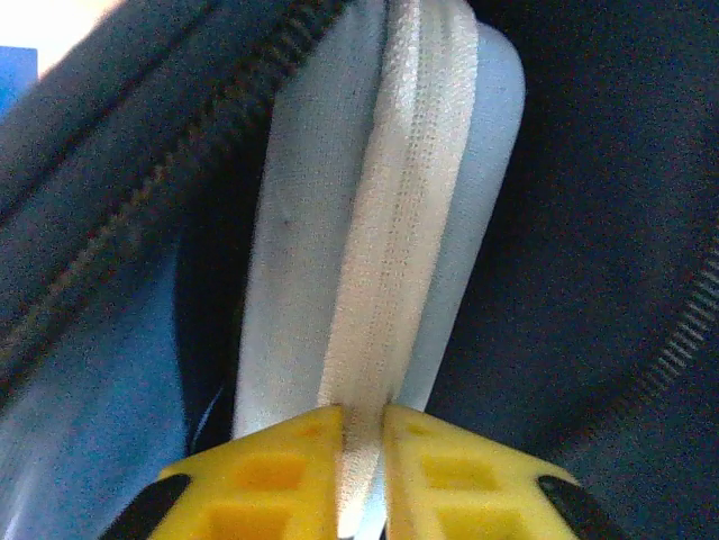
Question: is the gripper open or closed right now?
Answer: it's nearly closed, with just a small gap between the fingers.

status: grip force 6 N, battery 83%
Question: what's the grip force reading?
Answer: 6 N

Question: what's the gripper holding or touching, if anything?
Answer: looks like the pale zippered edge of a pouch

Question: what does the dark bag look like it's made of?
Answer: it looks like it's made of dark fabric.

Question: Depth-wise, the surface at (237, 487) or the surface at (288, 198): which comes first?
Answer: the surface at (237, 487)

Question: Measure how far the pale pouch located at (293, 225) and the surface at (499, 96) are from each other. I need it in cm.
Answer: 4.8 cm

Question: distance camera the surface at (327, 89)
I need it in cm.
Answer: 8.1 cm

